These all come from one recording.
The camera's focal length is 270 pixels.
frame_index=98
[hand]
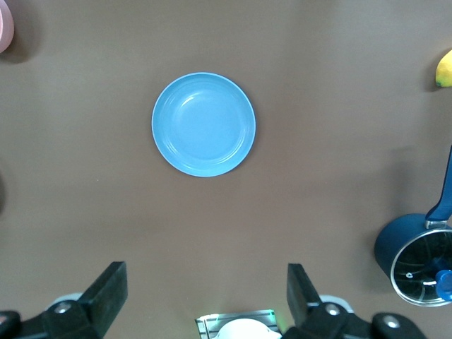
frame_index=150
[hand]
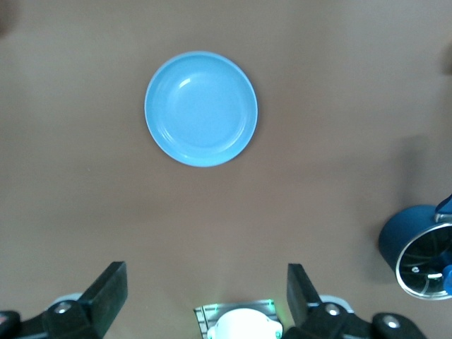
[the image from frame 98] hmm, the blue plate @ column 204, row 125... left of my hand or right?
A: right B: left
B
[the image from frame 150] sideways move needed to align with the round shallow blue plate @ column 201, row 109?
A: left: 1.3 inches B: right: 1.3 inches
A
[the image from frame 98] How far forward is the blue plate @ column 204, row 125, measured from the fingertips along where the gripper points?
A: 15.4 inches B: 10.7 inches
A
